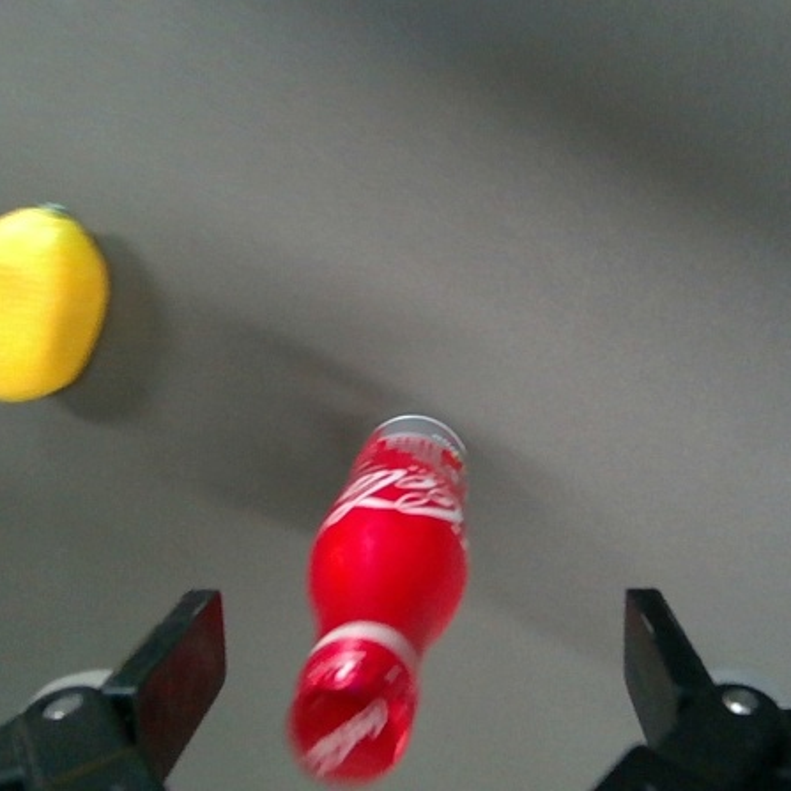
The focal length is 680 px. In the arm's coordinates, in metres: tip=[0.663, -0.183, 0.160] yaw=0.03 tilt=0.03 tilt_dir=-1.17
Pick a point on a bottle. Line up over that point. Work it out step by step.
Bottle: pixel (388, 588)
Where the gripper would land: (424, 530)
Offset right in the picture ≈ -0.008 m
Offset up in the picture ≈ -0.005 m
Picture right, in the arm's axes = (cos(yaw), sin(yaw)) = (cos(0.03), sin(0.03)) = (1.000, 0.030)
Picture up, in the arm's axes = (-sin(yaw), cos(yaw)) = (-0.030, 1.000)
Move = offset right × picture right + offset up × picture up = -0.008 × (1.000, 0.030) + (-0.005) × (-0.030, 1.000) = (-0.008, -0.005) m
New position = tip + move = (0.663, -0.183) + (-0.008, -0.005) = (0.655, -0.188) m
Length of the move = √((-0.008)² + (-0.005)²) = 0.009 m
Lined up before moving (within 0.02 m)? 0.009 < 0.02, so yes
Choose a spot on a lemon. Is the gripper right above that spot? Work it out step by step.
Lemon: pixel (20, 301)
Where the gripper would land: (424, 530)
Offset right in the picture ≈ -0.155 m
Offset up in the picture ≈ 0.065 m
Picture right, in the arm's axes = (cos(yaw), sin(yaw)) = (cos(0.03), sin(0.03)) = (1.000, 0.030)
Picture up, in the arm's axes = (-sin(yaw), cos(yaw)) = (-0.030, 1.000)
Move = offset right × picture right + offset up × picture up = -0.155 × (1.000, 0.030) + 0.065 × (-0.030, 1.000) = (-0.157, 0.060) m
New position = tip + move = (0.663, -0.183) + (-0.157, 0.060) = (0.506, -0.123) m
Length of the move = √((-0.157)² + 0.060²) = 0.168 m
Lined up (within 0.02 m)? 0.168 ≥ 0.02, so no
